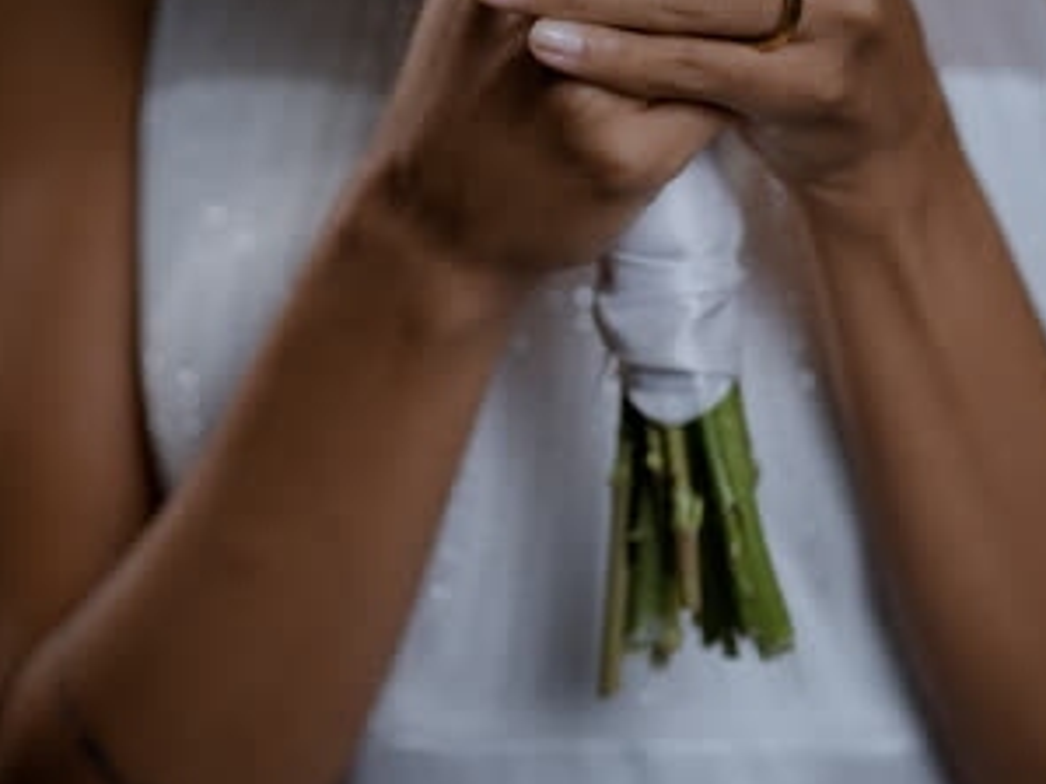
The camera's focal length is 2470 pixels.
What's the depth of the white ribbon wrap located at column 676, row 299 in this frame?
52.2 cm or so.
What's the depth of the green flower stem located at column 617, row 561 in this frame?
54.1 cm or so.
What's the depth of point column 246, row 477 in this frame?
56.3 cm or so.
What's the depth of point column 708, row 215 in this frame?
53.0 cm or so.
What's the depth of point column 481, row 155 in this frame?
51.4 cm or so.
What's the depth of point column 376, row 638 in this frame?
56.4 cm or so.
